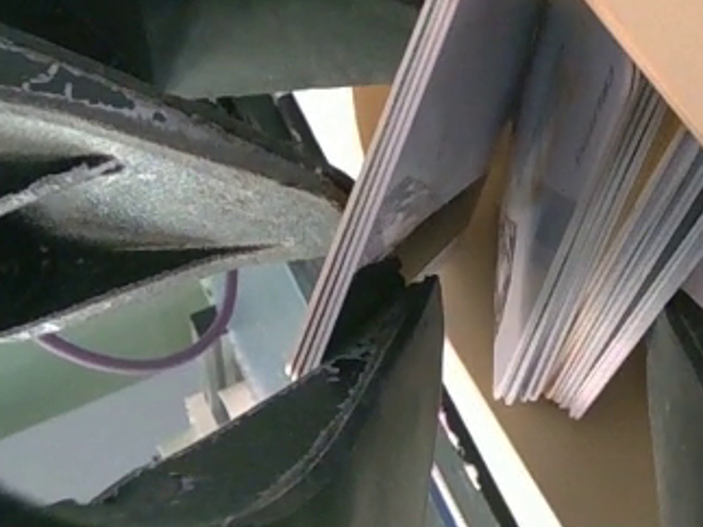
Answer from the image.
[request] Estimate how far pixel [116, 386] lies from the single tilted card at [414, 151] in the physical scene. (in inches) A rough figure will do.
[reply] Approx. 87 in.
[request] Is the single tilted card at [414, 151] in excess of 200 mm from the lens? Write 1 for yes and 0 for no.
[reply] 0
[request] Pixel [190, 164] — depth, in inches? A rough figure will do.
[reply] Approx. 5 in.
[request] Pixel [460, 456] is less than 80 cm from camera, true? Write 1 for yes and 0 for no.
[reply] 1
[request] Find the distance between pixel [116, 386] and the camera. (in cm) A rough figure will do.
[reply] Approx. 226 cm.
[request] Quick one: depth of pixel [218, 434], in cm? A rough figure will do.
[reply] Approx. 9 cm.
